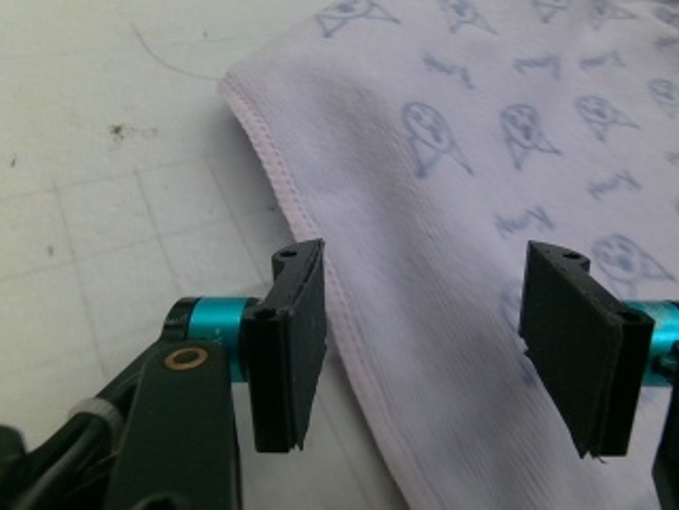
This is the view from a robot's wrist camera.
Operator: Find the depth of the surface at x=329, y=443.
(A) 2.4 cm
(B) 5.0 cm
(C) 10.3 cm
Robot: (C) 10.3 cm
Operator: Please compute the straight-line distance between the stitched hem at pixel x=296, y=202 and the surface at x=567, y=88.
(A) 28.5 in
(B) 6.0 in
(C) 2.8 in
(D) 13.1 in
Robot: (B) 6.0 in
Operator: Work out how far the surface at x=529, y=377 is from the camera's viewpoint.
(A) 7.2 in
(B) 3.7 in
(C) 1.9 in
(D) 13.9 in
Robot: (B) 3.7 in
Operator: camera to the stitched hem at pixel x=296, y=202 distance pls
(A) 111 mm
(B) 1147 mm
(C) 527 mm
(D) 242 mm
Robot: (A) 111 mm
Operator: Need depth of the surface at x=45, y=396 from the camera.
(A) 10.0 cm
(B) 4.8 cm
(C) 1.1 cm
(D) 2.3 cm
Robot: (A) 10.0 cm
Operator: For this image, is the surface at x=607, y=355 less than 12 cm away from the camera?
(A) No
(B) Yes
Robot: (B) Yes
